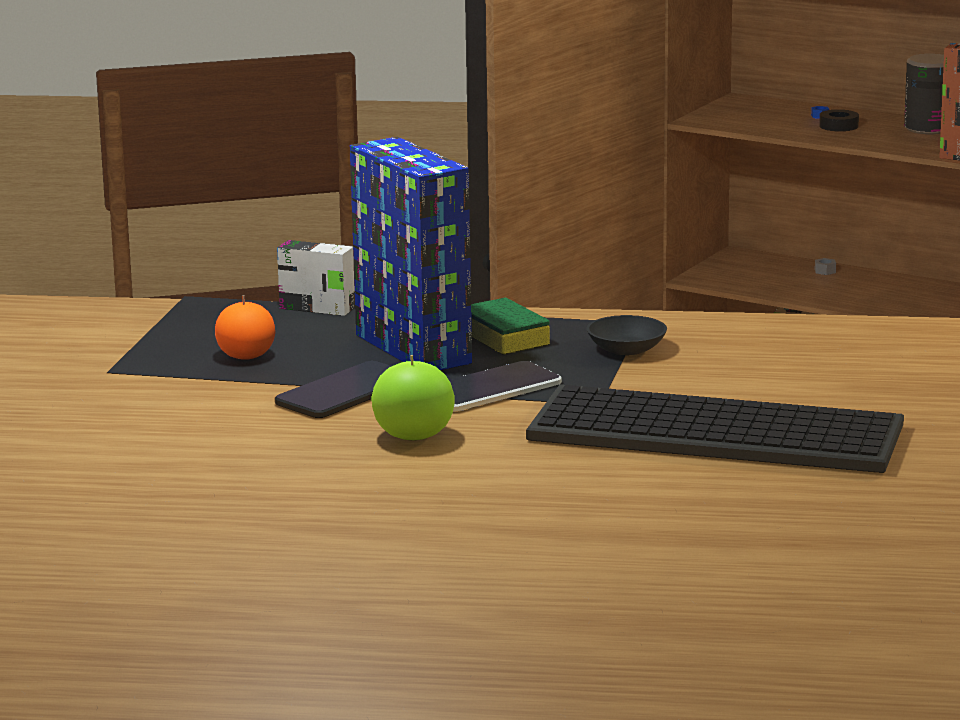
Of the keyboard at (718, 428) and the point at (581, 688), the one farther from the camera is the keyboard at (718, 428).
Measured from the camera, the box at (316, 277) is three hundred four centimetres away.
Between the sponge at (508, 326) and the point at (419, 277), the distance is fourteen centimetres.
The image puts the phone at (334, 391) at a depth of two hundred seventy-nine centimetres.
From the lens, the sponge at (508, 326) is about two hundred ninety-one centimetres away.
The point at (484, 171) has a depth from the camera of five hundred five centimetres.
